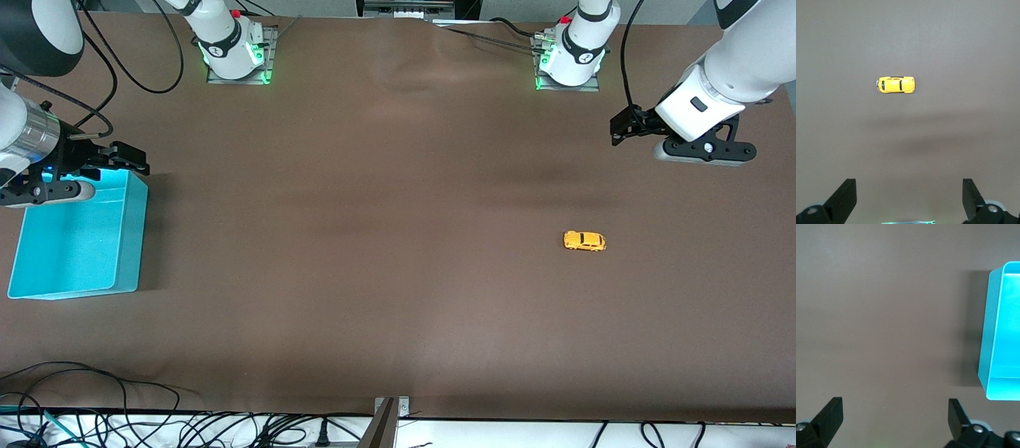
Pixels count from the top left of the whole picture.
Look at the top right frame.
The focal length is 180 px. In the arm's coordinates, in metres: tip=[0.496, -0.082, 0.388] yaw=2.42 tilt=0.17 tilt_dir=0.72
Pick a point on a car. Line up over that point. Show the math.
Car: at (895, 84)
Where the gripper would land: (920, 101)
Offset right in the image ~ -0.068 m
Offset up in the image ~ 0.056 m
Image right, in the arm's axes = (cos(yaw), sin(yaw)) = (cos(2.42), sin(2.42)) = (-0.751, 0.661)
Image up, in the arm's axes = (-sin(yaw), cos(yaw)) = (-0.661, -0.751)
Move = offset right * image right + offset up * image up = -0.068 * (-0.751, 0.661) + 0.056 * (-0.661, -0.751) = (0.014, -0.087) m
New position = tip + move = (0.496, -0.082) + (0.014, -0.087) = (0.510, -0.169) m
Distance to move = sqrt(0.014**2 + (-0.087)**2) = 0.088 m
Lined up before the move (within 0.02 m)? 0.088 >= 0.02, so no
